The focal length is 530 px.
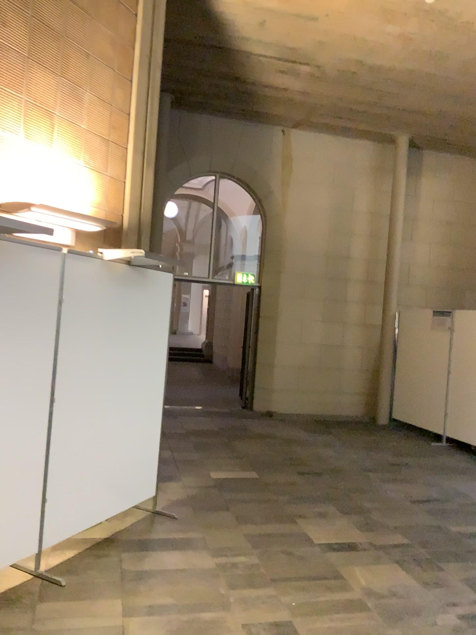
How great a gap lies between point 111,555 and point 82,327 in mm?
1488

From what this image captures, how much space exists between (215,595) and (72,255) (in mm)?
2177

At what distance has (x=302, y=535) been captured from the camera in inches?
153

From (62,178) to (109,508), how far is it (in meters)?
2.29

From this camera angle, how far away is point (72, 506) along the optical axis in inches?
133

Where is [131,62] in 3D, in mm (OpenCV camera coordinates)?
(-798, -1876, 3967)

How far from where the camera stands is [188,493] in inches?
178

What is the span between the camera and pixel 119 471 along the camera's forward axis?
3.81 metres

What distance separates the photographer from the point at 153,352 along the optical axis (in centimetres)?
401

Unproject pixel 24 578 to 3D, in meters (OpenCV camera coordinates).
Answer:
(-1.23, 1.55, 3.04)

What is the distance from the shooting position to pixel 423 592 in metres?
3.22

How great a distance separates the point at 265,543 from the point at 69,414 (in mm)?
1653

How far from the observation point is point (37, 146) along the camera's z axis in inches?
127

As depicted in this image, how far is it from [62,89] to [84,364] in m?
1.78

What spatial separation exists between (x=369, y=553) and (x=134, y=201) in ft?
10.2

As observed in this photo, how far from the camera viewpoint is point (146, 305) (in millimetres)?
3912

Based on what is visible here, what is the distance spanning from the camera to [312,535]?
389 centimetres

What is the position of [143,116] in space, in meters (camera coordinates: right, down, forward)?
(-0.71, -1.48, 4.02)
